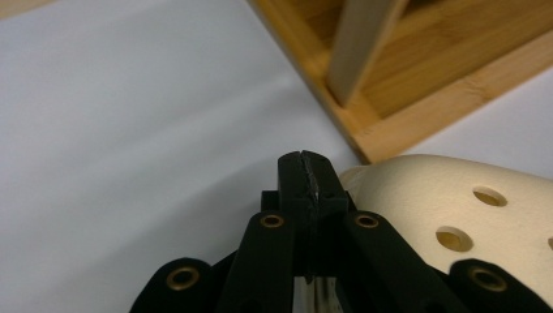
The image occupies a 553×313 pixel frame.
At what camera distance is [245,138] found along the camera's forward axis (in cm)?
15.3

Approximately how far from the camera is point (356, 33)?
11.2 centimetres

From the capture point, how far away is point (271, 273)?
55 millimetres

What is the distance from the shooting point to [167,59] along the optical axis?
17.0 cm

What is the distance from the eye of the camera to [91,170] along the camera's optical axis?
5.72 inches

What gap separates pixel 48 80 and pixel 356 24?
17.3cm

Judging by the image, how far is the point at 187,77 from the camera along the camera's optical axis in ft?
0.54

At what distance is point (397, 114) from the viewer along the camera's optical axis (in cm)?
15.2

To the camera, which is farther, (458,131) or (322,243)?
(458,131)

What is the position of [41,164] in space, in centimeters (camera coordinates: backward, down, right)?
(-14.6, 0.5, -12.2)

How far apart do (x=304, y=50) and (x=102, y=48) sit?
0.405ft

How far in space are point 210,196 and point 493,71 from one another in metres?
0.18

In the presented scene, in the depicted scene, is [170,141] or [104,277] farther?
[170,141]

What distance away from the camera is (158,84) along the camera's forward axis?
16.4cm

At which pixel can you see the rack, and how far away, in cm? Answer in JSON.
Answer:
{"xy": [419, 85], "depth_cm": 16.2}

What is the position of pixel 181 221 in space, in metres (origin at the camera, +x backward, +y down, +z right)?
(-0.138, 0.032, -0.045)

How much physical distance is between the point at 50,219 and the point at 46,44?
0.11 m

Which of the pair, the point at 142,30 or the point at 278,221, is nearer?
the point at 278,221
